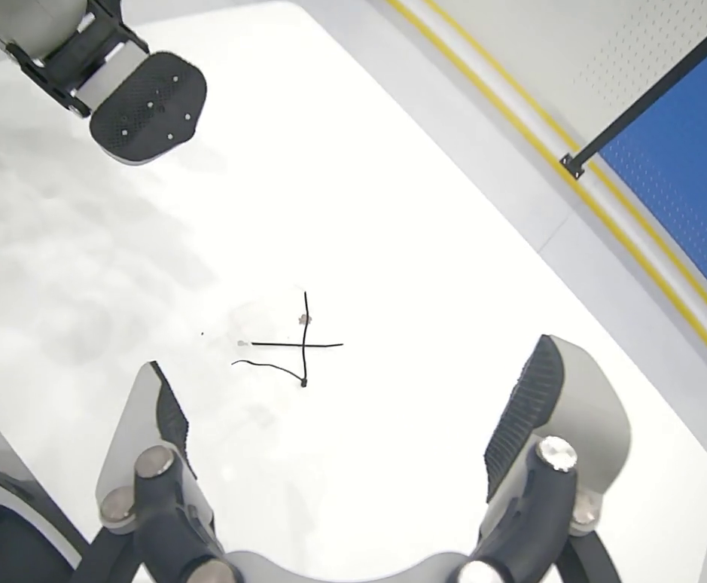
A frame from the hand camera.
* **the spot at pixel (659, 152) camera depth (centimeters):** 124.0
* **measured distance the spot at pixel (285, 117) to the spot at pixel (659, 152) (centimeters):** 141.9
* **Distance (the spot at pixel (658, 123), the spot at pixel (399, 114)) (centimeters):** 116.6
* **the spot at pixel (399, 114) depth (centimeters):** 55.4
